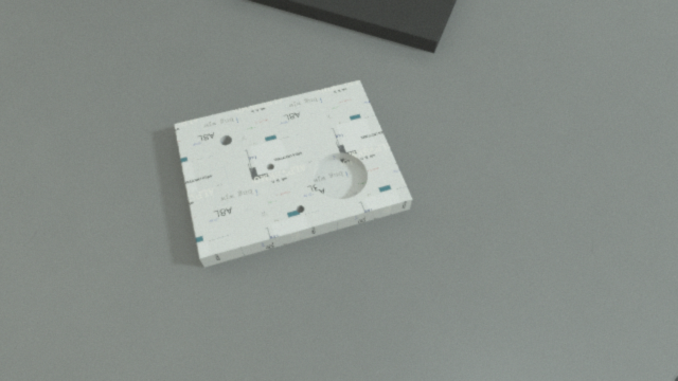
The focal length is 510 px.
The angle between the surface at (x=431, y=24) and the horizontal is 0 deg.
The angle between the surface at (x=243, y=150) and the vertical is 90 deg.
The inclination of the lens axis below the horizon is 60 deg.
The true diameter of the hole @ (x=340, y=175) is 0.03 m.
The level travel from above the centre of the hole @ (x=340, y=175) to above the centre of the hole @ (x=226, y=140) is 0.08 m.
